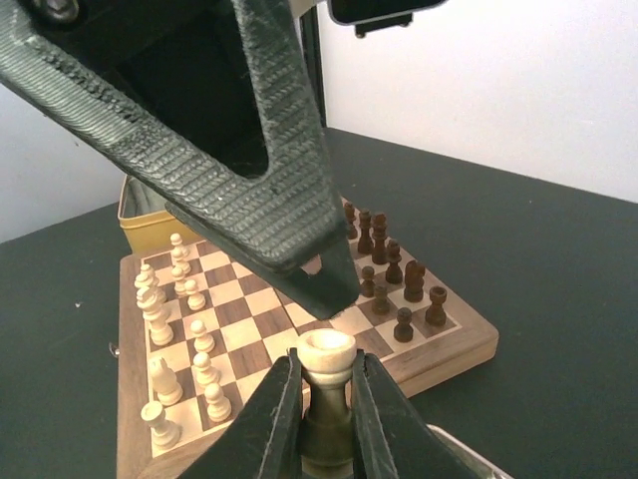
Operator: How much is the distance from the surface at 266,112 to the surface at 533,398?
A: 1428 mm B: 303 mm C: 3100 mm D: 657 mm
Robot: B: 303 mm
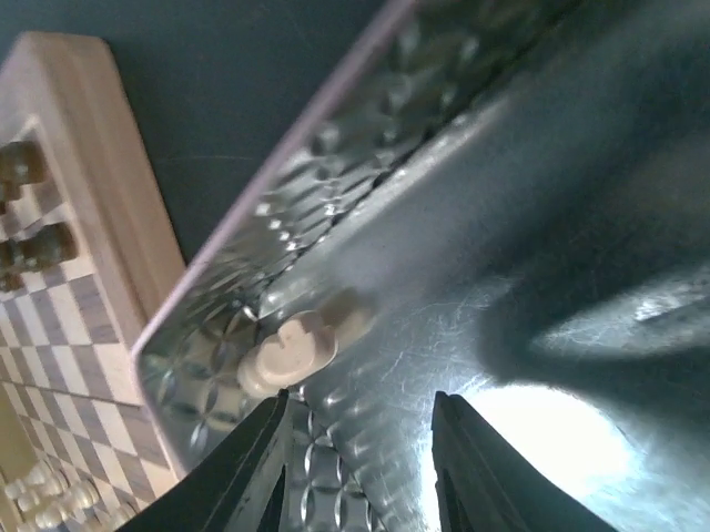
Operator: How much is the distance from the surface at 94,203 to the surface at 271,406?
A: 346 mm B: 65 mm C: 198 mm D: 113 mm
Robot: D: 113 mm
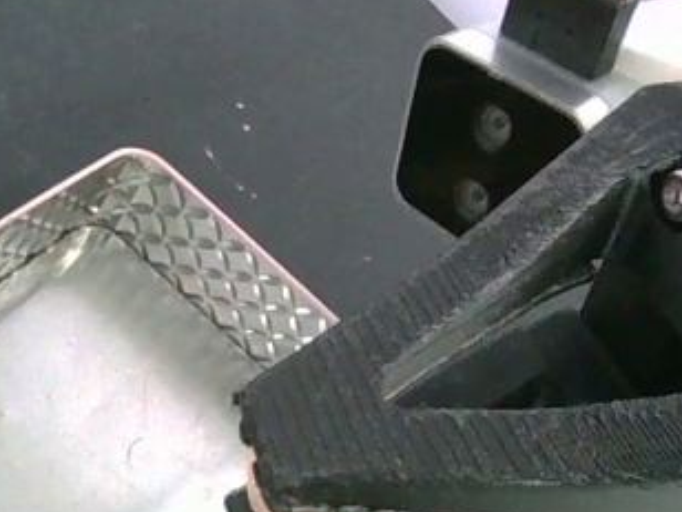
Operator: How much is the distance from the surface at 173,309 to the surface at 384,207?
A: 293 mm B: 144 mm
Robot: B: 144 mm
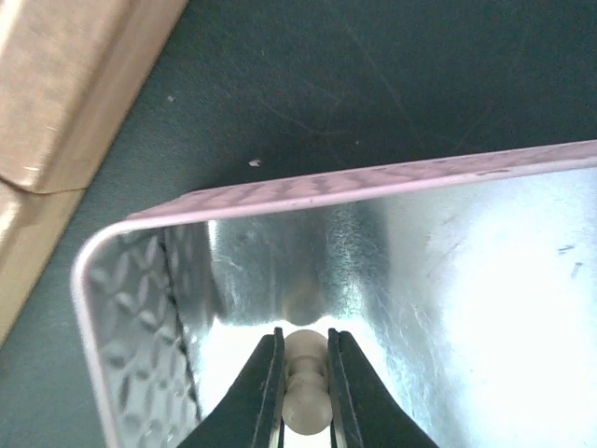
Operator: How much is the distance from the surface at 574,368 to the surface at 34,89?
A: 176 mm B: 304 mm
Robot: A: 176 mm
